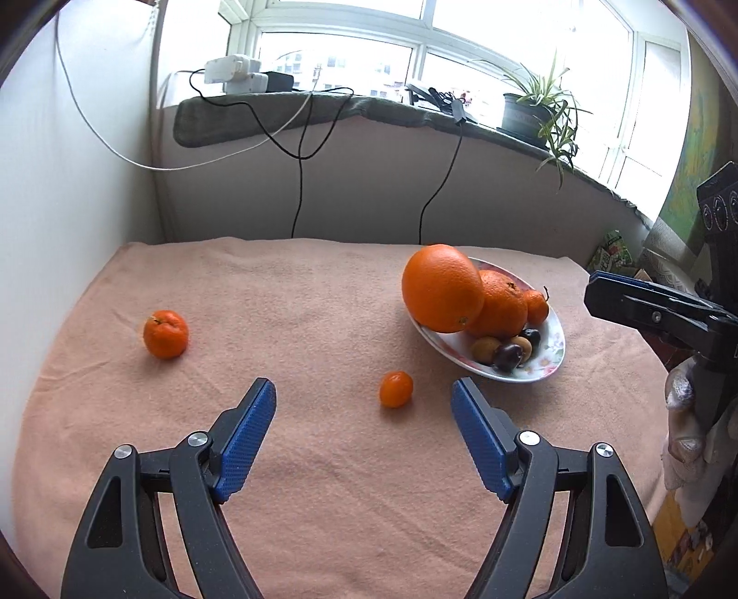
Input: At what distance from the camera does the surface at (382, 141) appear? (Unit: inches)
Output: 16.3 in, roughly.
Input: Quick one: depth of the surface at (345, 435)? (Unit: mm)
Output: 179 mm.
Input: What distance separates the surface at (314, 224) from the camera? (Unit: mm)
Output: 487 mm.
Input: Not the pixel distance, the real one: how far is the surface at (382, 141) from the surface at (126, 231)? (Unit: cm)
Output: approx 43.7 cm
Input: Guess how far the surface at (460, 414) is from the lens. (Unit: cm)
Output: Around 10.1 cm.
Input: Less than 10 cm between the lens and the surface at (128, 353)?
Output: no
